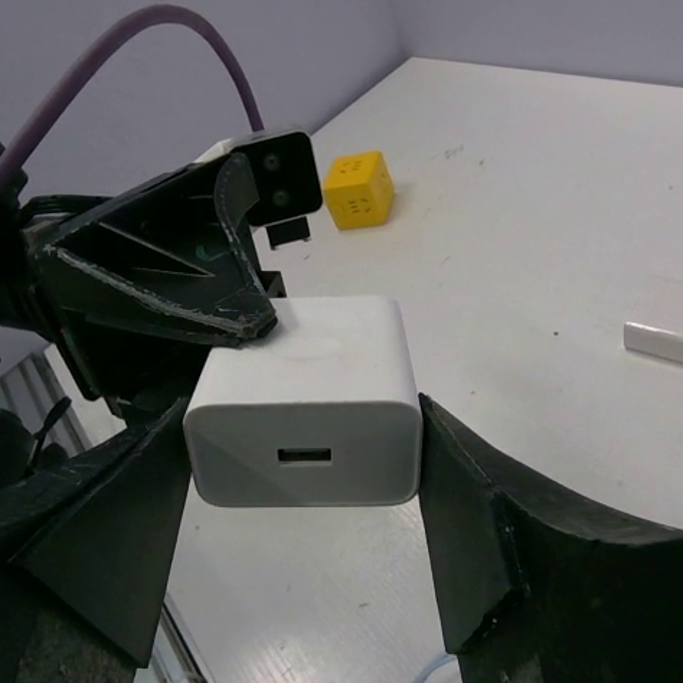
**If the white charger block at column 304, row 417 were picked up and set down right beside the white adapter block at column 679, row 320, would it have moved mostly away from the camera or toward the camera?**
Away from the camera.

**As the camera sees it, on which side, left or right, is the white charger block at column 304, row 417 free to be touched without a sideways swipe also catching the white adapter block at column 679, row 320?**
Left.

**Starting your eye at the white adapter block at column 679, row 320 in the image and moving it to the white charger block at column 304, row 417, does your gaze move right or left?**
Left.

